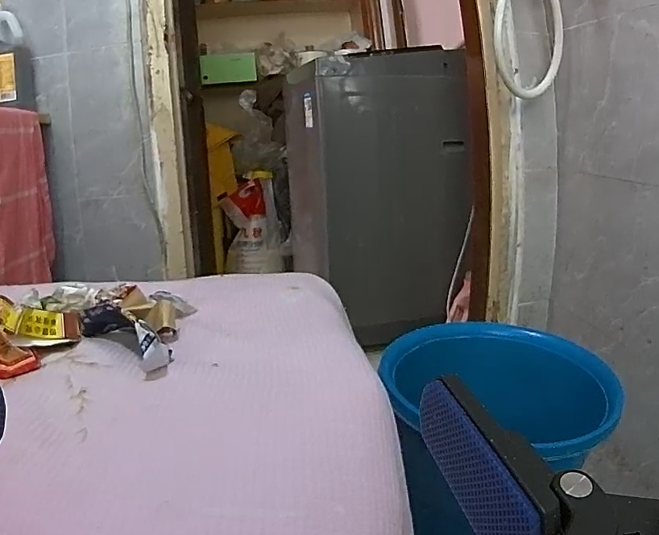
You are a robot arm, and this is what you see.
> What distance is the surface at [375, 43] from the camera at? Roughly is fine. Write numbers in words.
Two hundred three centimetres
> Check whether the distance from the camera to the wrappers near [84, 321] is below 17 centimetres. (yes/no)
No
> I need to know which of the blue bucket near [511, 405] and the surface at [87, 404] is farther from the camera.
The blue bucket near [511, 405]
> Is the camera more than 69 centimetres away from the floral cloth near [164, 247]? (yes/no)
Can't see any floral cloth
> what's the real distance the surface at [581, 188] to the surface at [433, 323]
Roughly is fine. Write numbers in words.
Sixty-eight centimetres
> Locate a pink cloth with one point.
[181, 494]
